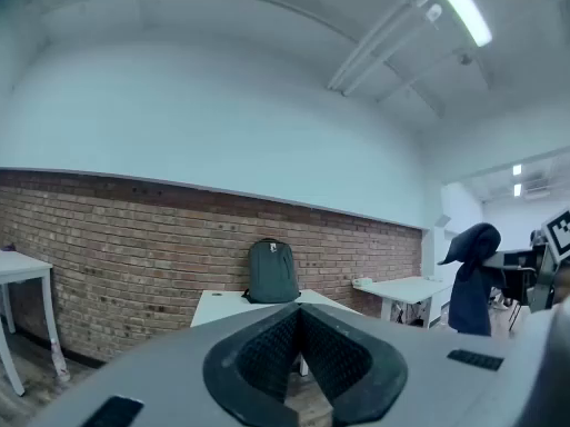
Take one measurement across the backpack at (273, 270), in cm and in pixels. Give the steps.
Real span ≈ 27.2 cm
Opposite edges: (250, 270), (295, 270)
Span in pixels = 295 − 250 = 45 px
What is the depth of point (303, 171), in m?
1.240
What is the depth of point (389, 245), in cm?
176.9
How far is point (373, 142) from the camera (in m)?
1.653
